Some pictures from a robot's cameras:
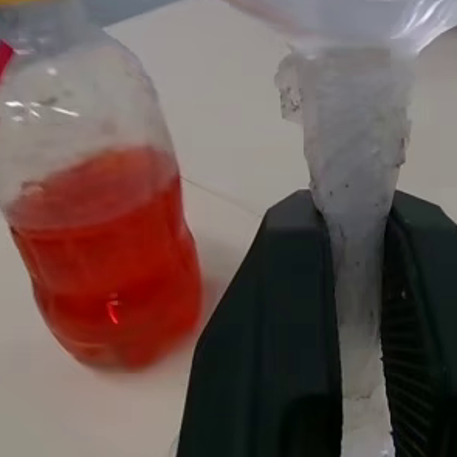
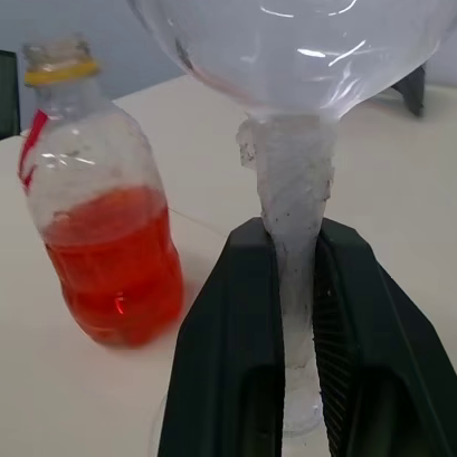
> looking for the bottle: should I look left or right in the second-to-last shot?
left
